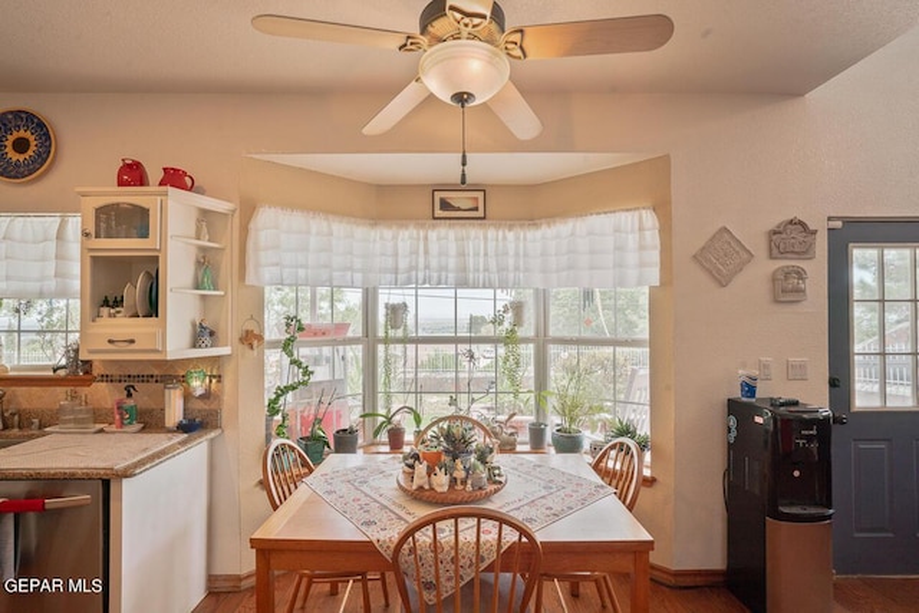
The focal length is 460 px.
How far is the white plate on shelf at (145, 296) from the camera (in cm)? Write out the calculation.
Endpoints: (144, 270), (142, 317)
Real span ~ 22.8 cm
Apparent span = sqrt((144 - 142)**2 + (317 - 270)**2) = 47 px
Depth = focal length * real span / apparent span = 460 * 22.8 / 47 = 223.1 cm
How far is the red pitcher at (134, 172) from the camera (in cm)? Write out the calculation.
Endpoints: (116, 175), (148, 175)
Real span ~ 15.6 cm
Apparent span = 148 - 116 = 32 px
Depth = focal length * real span / apparent span = 460 * 15.6 / 32 = 224.2 cm
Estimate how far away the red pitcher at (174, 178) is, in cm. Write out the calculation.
Endpoints: (160, 177), (195, 183)
Real span ~ 18.0 cm
Apparent span = sqrt((195 - 160)**2 + (183 - 177)**2) = 36 px
Depth = focal length * real span / apparent span = 460 * 18.0 / 36 = 230.0 cm
